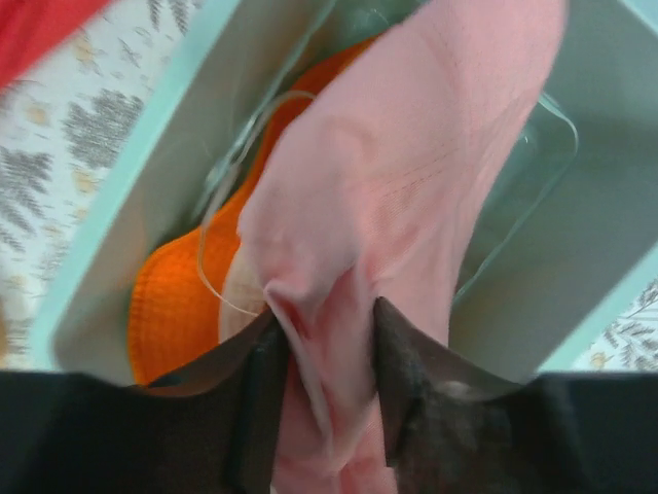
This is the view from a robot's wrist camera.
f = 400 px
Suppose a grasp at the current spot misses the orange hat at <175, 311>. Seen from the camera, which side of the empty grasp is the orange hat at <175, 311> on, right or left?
left
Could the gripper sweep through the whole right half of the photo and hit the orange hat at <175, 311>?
no
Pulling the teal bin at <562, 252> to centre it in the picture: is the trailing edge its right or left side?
right
